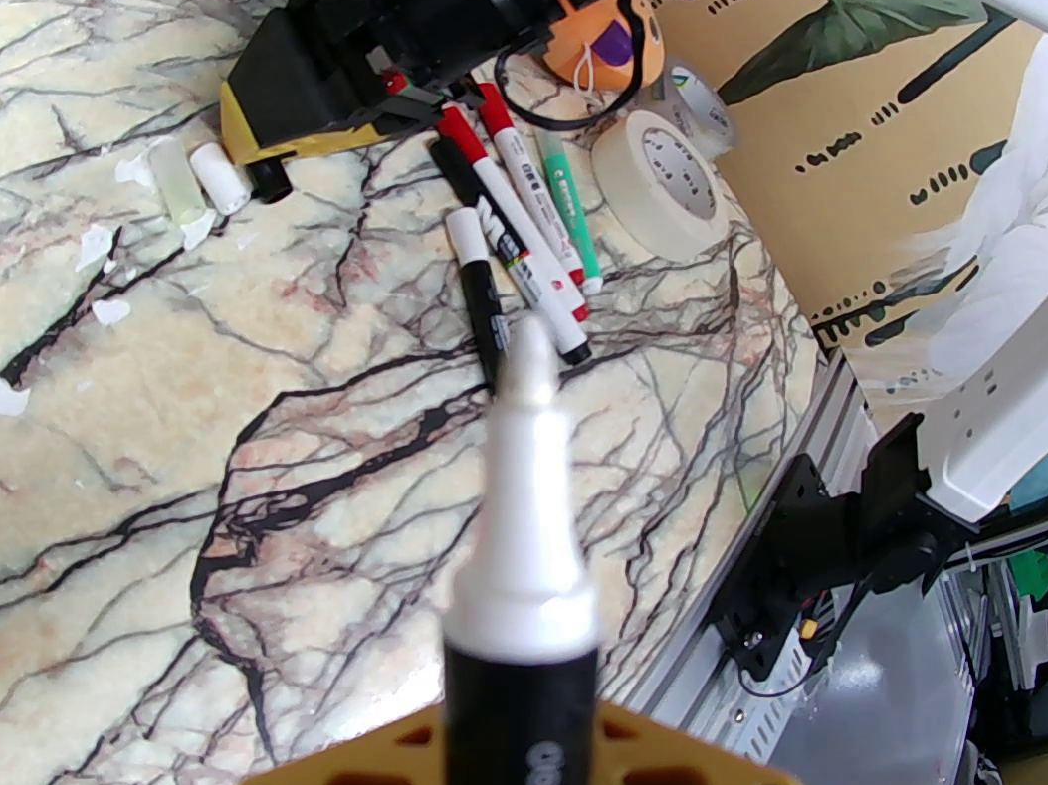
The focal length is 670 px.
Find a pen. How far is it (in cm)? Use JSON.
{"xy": [569, 338], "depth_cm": 35.0}
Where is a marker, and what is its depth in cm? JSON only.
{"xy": [508, 140], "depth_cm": 38.1}
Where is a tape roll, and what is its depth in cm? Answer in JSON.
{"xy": [658, 186], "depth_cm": 42.9}
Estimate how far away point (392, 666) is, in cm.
24.0
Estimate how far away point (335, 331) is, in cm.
27.7
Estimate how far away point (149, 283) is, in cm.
22.8
